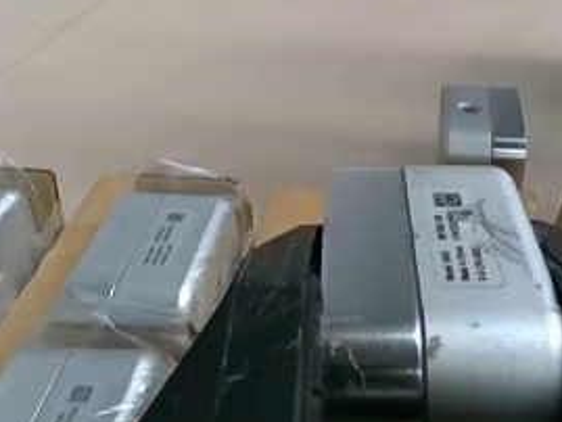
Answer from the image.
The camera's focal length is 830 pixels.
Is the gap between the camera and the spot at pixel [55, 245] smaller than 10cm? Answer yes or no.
No.
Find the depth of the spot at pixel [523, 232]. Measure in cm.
About 8.1cm.
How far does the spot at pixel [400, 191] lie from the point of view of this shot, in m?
About 0.092m.
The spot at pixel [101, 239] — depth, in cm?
About 15.9cm.
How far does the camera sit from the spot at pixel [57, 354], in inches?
About 5.2in.
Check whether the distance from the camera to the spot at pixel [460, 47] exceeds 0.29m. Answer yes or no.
Yes.
